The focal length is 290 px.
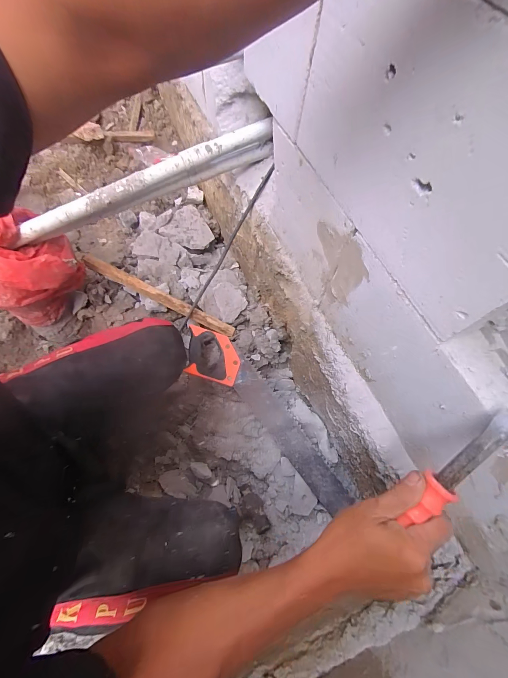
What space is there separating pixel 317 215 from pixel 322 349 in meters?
0.227

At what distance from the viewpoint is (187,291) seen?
2.511 ft

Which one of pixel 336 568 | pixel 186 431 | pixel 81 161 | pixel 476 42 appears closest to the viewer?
pixel 476 42

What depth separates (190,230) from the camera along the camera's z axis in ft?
2.710

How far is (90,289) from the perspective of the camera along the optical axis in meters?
0.700

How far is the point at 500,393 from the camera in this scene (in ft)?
0.952

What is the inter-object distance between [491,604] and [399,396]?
24.1cm

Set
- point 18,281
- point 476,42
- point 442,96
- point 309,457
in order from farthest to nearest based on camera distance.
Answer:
point 309,457 > point 18,281 > point 442,96 > point 476,42

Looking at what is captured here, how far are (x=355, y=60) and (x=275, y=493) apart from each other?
71.3 centimetres

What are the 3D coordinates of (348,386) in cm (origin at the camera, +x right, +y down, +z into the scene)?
(16.1, 8.1, 49.4)

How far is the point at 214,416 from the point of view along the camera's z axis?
0.692 meters

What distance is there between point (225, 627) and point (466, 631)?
0.846ft

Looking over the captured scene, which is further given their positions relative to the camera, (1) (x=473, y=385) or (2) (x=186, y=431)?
(2) (x=186, y=431)

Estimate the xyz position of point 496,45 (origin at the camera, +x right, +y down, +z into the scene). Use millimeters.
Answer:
(157, -191, 189)

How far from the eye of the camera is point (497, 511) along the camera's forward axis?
0.321m

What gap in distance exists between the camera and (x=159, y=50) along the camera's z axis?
0.185 metres

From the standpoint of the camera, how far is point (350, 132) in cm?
32.9

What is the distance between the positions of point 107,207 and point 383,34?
50.9 cm

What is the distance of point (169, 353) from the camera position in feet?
1.550

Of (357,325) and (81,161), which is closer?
(357,325)

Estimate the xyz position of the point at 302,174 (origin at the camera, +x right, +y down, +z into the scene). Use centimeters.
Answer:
(7.2, -24.5, 43.3)

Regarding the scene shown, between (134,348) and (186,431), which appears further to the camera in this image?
(186,431)

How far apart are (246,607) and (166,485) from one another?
447mm
